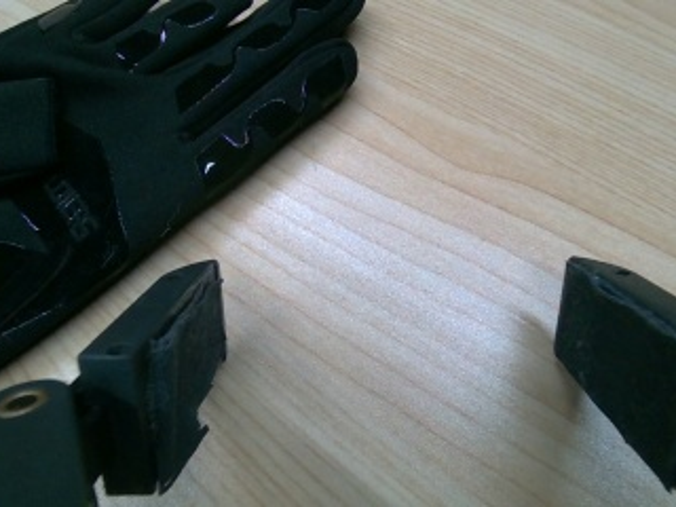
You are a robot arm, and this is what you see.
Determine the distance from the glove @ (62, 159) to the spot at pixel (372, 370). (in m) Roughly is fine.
0.10 metres
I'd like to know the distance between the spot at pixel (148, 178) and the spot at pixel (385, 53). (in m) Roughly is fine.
0.09 metres
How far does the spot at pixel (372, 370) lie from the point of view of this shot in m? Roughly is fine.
0.10 metres
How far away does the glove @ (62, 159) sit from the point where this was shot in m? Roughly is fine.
0.12 metres
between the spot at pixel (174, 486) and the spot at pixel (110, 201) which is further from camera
the spot at pixel (110, 201)
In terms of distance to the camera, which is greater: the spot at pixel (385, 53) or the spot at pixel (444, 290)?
the spot at pixel (385, 53)
